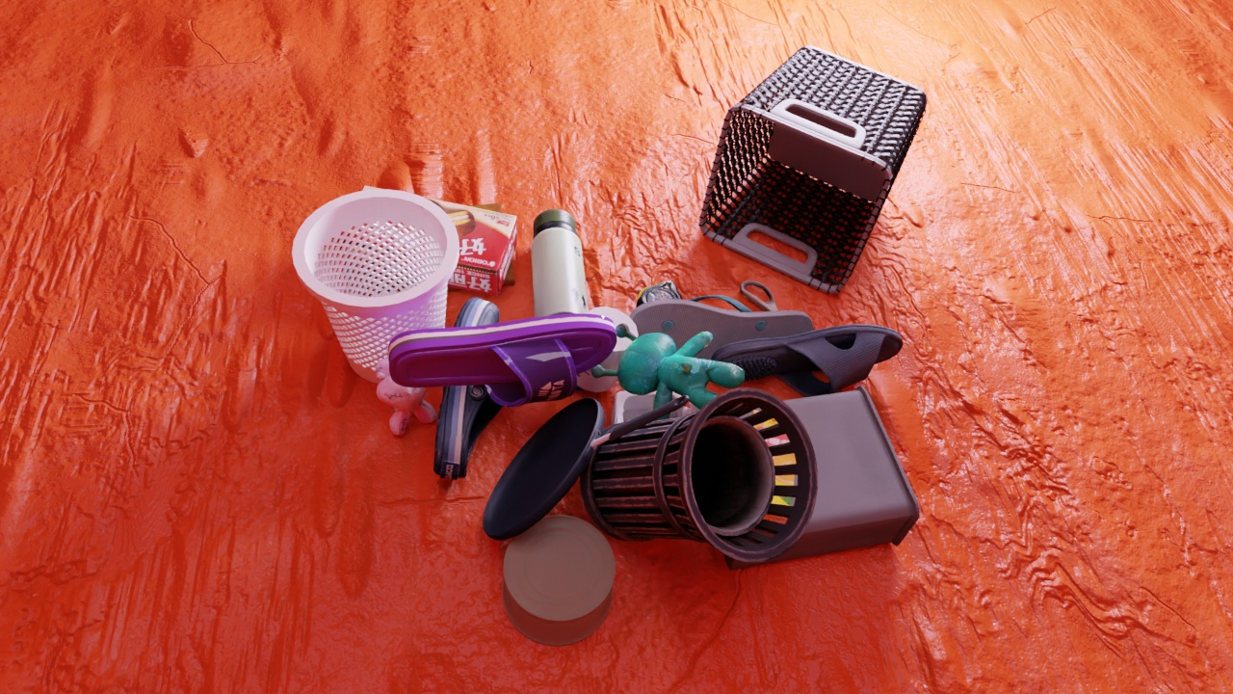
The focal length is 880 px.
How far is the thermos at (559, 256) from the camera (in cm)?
127.2
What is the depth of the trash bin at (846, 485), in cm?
109.4
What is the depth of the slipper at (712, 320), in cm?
124.2
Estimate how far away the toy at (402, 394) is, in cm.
111.4
